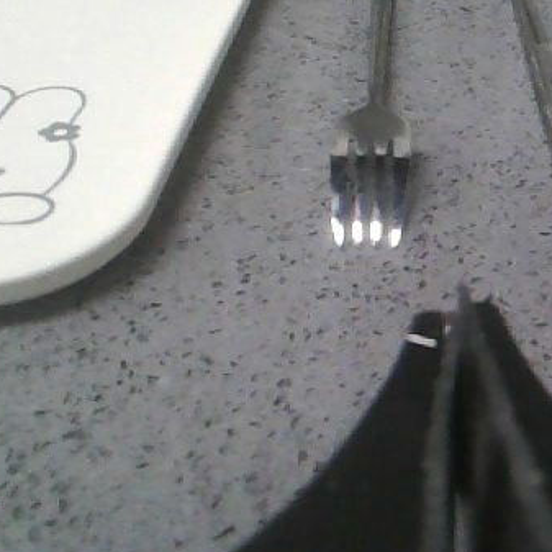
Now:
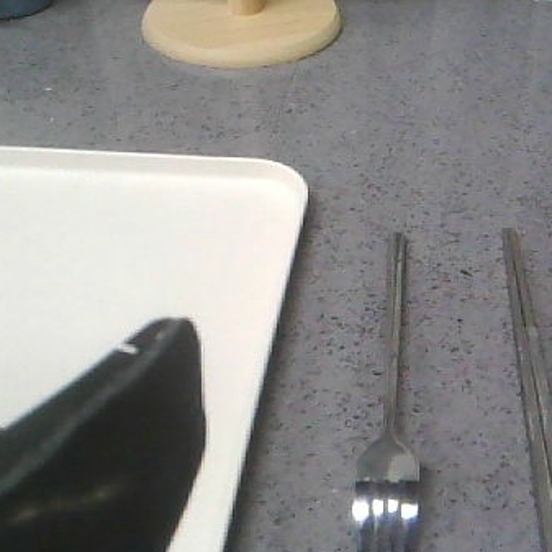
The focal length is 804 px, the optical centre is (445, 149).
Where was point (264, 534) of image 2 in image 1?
[213, 203]
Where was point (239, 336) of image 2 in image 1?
[192, 45]
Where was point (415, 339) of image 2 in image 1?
[406, 56]
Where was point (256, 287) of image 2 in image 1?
[214, 9]
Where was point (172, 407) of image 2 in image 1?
on the gripper
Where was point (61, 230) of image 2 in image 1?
out of view
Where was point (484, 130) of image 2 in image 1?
out of view
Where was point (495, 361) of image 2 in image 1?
[503, 74]
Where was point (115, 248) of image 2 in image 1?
out of view
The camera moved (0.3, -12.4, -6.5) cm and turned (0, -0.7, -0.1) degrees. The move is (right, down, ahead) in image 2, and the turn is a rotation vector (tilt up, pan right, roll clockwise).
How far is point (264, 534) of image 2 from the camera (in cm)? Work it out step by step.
Same point in image 1: (213, 203)
Lens distortion: small
Corrected for the turn = (213, 203) rotated by (0, 0.7, 0.1) degrees = (224, 202)
Disparity in y = 202 - 534 = -332 px
Pixels from centre = 202 - 149 = 53 px
Depth = (focal length × move down - pixels from centre × move ahead) / disparity = (804 × (-12.4) - 53 × (-6.5)) / (-332) = (-9969.6 - (-344.5)) / (-332) = -9625.1 / (-332) = 29.0 cm
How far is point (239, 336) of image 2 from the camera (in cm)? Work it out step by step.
Same point in image 1: (192, 45)
Lens distortion: small
Corrected for the turn = (192, 45) rotated by (0, 0.7, 0.1) degrees = (203, 45)
Disparity in y = 45 - 336 = -291 px
Pixels from centre = 45 - 149 = -104 px
Depth = (focal length × move down - pixels from centre × move ahead) / disparity = (804 × (-12.4) - (-104) × (-6.5)) / (-291) = (-9969.6 - 676) / (-291) = -10645.6 / (-291) = 36.6 cm
